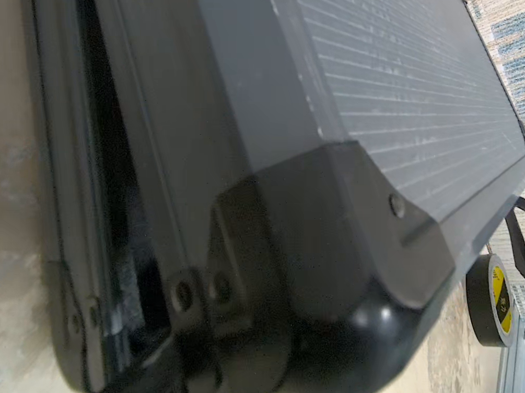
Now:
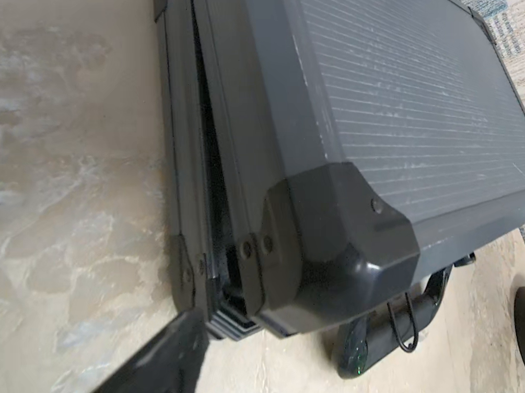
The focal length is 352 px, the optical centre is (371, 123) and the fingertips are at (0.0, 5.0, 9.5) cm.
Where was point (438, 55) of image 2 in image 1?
[422, 4]
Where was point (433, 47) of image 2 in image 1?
out of view
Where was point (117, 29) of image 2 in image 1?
out of view
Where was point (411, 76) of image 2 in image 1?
[403, 24]
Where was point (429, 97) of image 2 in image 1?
[424, 52]
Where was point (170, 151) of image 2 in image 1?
[42, 133]
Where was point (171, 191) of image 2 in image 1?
[45, 194]
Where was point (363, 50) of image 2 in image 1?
out of view
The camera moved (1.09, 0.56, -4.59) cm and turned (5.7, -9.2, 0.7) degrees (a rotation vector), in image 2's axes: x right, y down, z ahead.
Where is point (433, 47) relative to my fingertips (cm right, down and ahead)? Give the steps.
Match in image 1: out of view, so can't triangulate
Depth ≈ 25.1 cm
Right of the camera ≈ 4.4 cm
Down from the camera ≈ -5.1 cm
From the fingertips = (right, down, depth) - fingertips = (4.4, -5.1, 25.1) - (0.0, 5.0, 9.5) = (4.4, -10.1, 15.6) cm
Would closing now pinch that exact spot? no
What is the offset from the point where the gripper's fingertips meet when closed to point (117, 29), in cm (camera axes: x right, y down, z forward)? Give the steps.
Match in image 1: out of view, so can't triangulate
Depth ≈ 20.2 cm
Right of the camera ≈ -14.6 cm
Down from the camera ≈ -5.0 cm
From the fingertips = (right, down, depth) - fingertips = (-14.6, -5.0, 20.2) - (0.0, 5.0, 9.5) = (-14.6, -10.0, 10.7) cm
Would closing now pinch that exact spot? no
